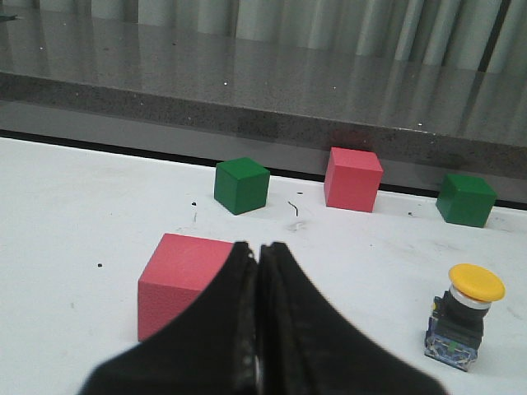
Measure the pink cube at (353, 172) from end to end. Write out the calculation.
Actual size ≈ 7.9 cm
Edges: (349, 209), (357, 150)
Apparent size = √((357 − 349)² + (209 − 150)²) = 60 px
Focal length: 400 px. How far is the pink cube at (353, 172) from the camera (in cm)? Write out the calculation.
Depth = focal length × actual size / apparent size = 400 × 7.9 / 60 = 52.7 cm
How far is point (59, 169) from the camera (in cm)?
52.3
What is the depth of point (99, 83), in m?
0.557
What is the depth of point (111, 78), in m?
0.589
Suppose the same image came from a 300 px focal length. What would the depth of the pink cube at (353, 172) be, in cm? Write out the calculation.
Depth = focal length × actual size / apparent size = 300 × 7.9 / 60 = 39.5 cm
